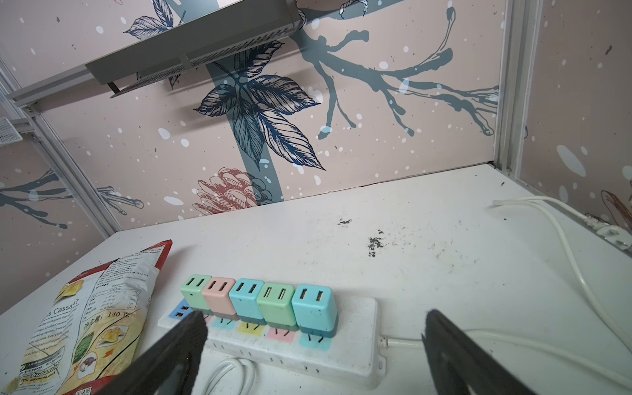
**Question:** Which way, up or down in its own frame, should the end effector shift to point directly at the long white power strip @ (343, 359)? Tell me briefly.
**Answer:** You'd move down.

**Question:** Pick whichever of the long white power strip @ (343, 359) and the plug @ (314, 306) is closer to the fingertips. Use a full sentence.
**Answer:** Of the long white power strip @ (343, 359) and the plug @ (314, 306), the one closer to the gripper's fingertips is the plug.

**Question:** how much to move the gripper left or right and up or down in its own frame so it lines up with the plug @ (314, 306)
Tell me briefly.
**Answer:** Shift 0.1 inches right and 4.0 inches down.

